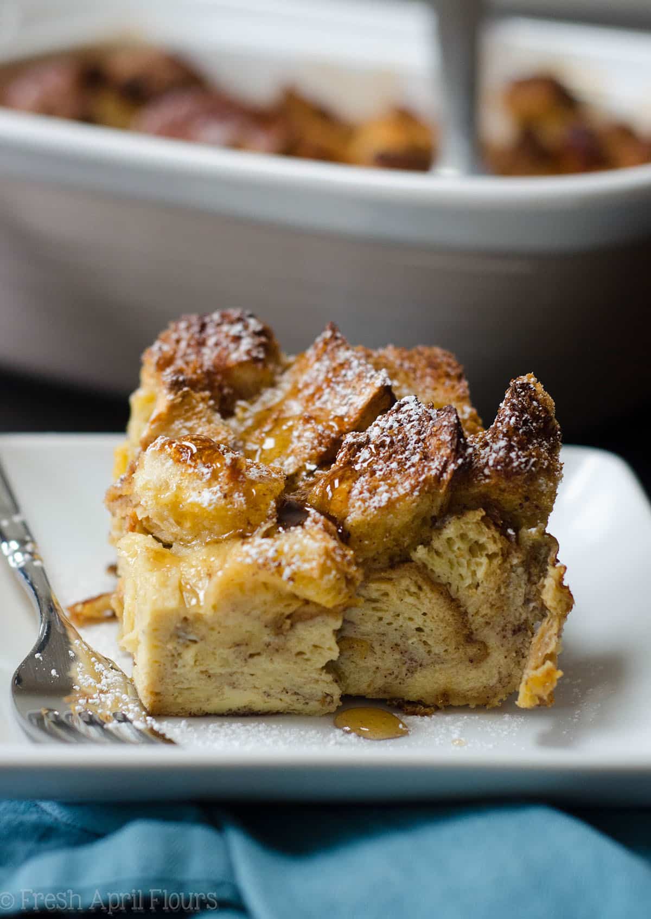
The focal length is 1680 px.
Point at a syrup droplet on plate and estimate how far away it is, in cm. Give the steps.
Position in the image: (370, 723)
Endpoints: (334, 718), (408, 730)
Size in pixels = √((408 - 334)² + (730 - 718)²) = 75 px
Physical size ≈ 1.3 cm
Distance from the camera = focal length · physical size / size in pixels = 1680 · 1.3 / 75 = 29.1 cm
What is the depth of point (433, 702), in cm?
30.0
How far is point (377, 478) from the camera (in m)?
0.290
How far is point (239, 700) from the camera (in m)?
0.293
